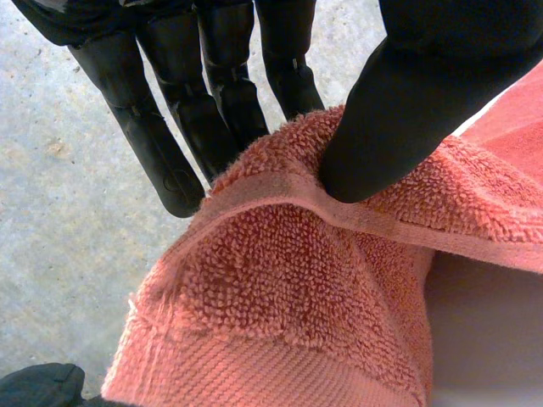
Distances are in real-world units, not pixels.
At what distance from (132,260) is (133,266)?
11 millimetres

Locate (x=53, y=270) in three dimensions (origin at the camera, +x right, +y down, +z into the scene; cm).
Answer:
(-37.0, 10.9, 55.7)

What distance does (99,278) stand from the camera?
0.578m

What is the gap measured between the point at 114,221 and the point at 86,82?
246 millimetres

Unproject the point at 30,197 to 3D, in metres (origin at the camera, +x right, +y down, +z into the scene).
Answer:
(-0.401, -0.015, 0.547)

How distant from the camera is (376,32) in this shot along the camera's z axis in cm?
74.9

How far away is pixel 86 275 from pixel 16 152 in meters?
0.232

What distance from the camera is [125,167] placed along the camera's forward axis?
0.591m

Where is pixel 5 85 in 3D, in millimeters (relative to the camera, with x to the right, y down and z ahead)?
(-433, -197, 537)

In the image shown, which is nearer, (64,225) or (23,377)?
(23,377)

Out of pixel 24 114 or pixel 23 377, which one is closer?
pixel 23 377

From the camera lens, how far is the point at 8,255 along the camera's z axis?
53.7 cm

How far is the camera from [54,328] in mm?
557

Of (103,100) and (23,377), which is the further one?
(103,100)

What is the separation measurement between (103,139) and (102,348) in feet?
1.206

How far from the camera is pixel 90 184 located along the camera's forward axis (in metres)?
0.574

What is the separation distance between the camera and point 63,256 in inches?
22.09

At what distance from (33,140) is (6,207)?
0.386ft

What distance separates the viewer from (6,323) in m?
0.537

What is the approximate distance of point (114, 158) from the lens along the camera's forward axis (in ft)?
1.921
